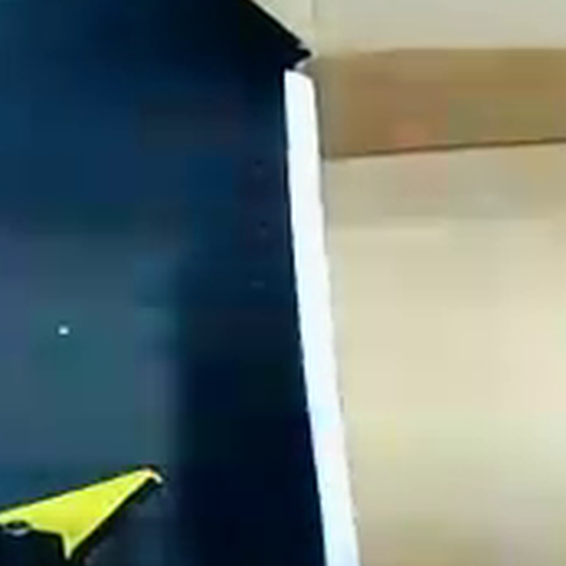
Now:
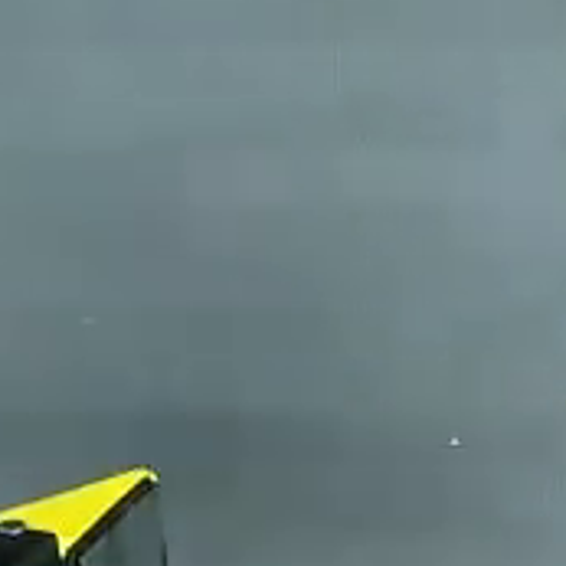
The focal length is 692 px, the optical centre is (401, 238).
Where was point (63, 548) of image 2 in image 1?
on the gripper
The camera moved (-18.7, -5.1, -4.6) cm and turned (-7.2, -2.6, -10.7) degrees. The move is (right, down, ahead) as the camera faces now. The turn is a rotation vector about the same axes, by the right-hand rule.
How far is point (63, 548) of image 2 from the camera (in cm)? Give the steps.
Match in image 1: it moves with the camera, so can't triangulate
Depth ≈ 7.6 cm
